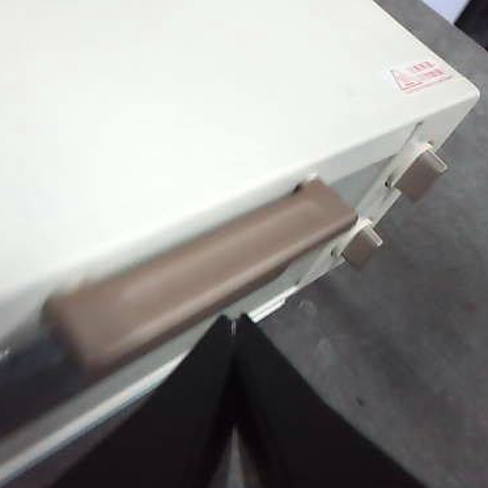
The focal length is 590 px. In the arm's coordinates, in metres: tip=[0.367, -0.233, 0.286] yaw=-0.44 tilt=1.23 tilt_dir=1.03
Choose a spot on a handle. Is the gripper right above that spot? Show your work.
Handle: pixel (198, 281)
Where the gripper would land: (182, 448)
Error right in the picture: about 0.003 m
Error up in the picture: about 0.063 m
Picture right, in the arm's axes = (cos(yaw), sin(yaw)) = (cos(-0.44), sin(-0.44)) = (0.905, -0.426)
Picture up, in the arm's axes = (-sin(yaw), cos(yaw)) = (0.426, 0.905)
Move = error right * picture right + error up * picture up = 0.003 * (0.905, -0.426) + 0.063 * (0.426, 0.905) = (0.030, 0.056) m
New position = tip + move = (0.367, -0.233) + (0.030, 0.056) = (0.397, -0.177) m
Distance to move = sqrt(0.030^2 + 0.056^2) = 0.064 m
Lined up (within 0.02 m)? 0.064 >= 0.02, so no
